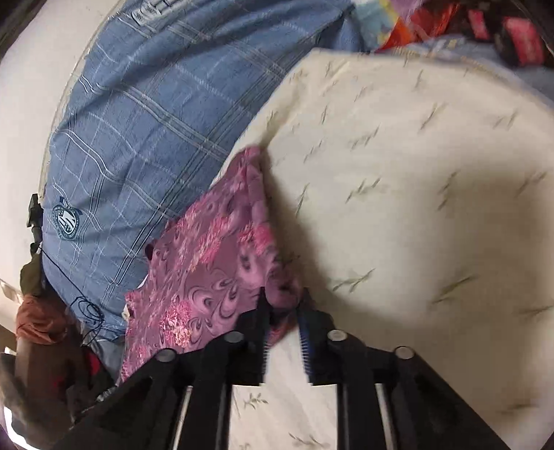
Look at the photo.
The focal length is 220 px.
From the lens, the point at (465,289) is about 6.4 centimeters away.
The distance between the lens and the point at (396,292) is 8.7 centimeters.
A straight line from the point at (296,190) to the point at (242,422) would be 18.4 centimeters long.
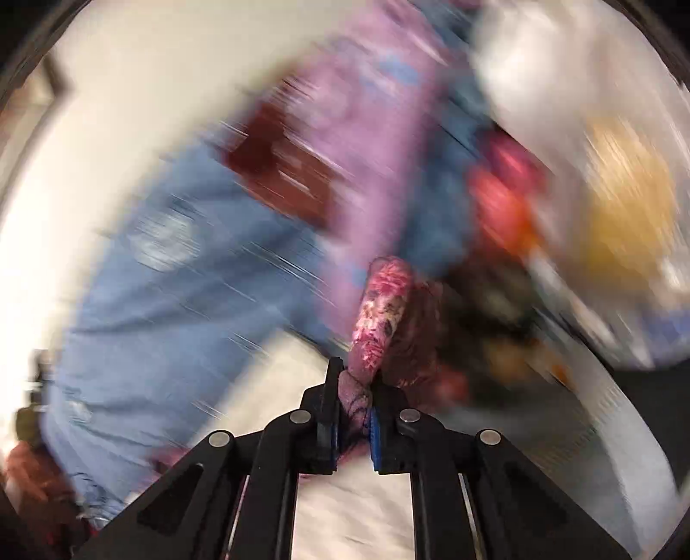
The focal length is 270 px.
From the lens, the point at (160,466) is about 36.0 centimeters away.
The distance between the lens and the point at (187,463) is 5.0 centimeters.
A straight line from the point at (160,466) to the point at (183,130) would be 79.7 centimeters long.
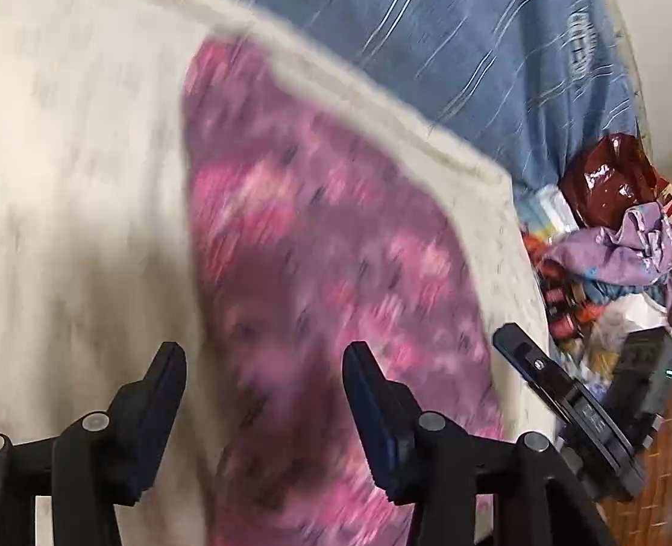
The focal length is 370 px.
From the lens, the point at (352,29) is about 33.9 centimeters away.
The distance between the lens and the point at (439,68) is 40.2 centimeters.
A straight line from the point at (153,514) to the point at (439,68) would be 49.6 centimeters long.
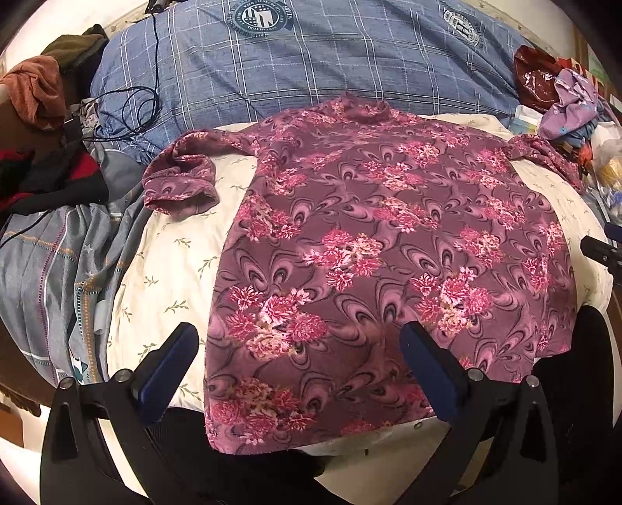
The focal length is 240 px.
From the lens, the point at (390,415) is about 13.7 centimeters away.
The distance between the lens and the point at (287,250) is 20.5 centimeters.
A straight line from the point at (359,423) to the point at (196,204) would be 28.0 centimeters long.
